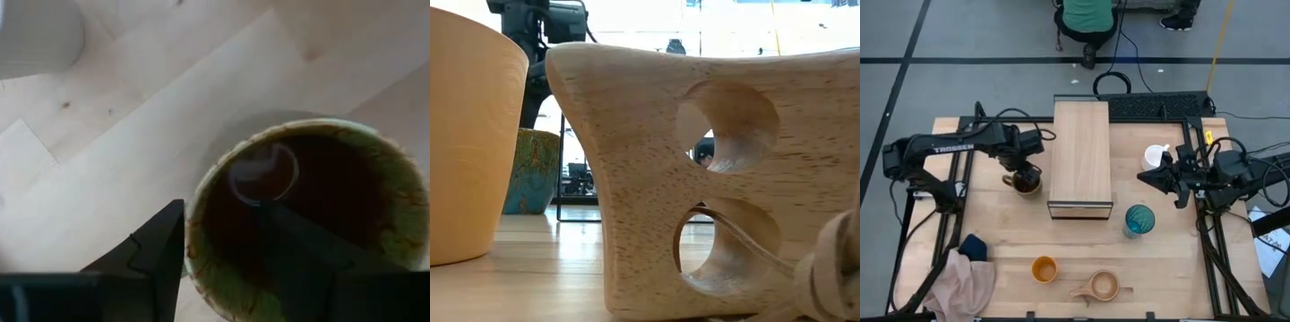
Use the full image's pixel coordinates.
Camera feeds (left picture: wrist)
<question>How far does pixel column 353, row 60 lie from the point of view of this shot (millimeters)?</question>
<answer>Seen from the camera, pixel column 353, row 60 lies at a depth of 211 mm.</answer>
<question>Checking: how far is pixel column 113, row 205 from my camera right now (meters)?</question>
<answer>Seen from the camera, pixel column 113, row 205 lies at a depth of 0.229 m.</answer>
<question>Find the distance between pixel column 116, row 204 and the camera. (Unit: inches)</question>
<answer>From the viewpoint of this photo, pixel column 116, row 204 is 9.0 in away.</answer>
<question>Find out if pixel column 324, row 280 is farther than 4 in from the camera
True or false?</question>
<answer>false</answer>
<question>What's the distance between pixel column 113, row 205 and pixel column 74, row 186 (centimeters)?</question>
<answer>Measured in 3D, the distance from pixel column 113, row 205 to pixel column 74, row 186 is 3.4 cm.</answer>
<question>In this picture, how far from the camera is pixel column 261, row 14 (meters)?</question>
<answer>Pixel column 261, row 14 is at a depth of 0.200 m.</answer>
